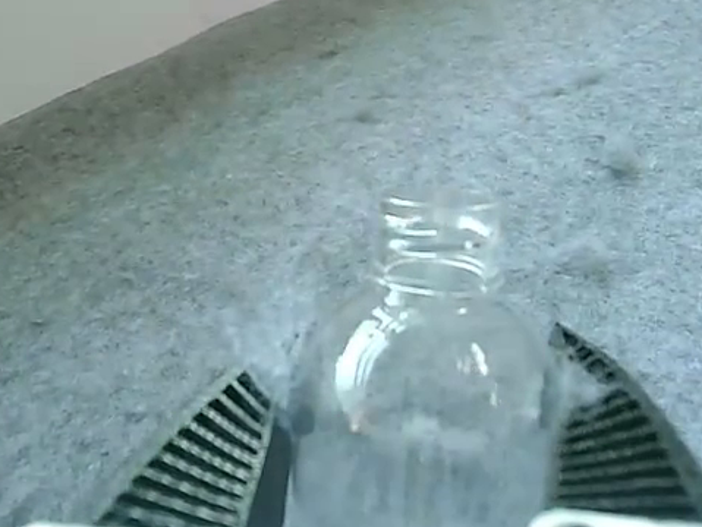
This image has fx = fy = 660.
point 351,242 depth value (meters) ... 0.328
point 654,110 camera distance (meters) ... 0.399
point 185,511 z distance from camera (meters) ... 0.091
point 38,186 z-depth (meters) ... 0.393
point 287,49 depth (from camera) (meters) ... 0.517
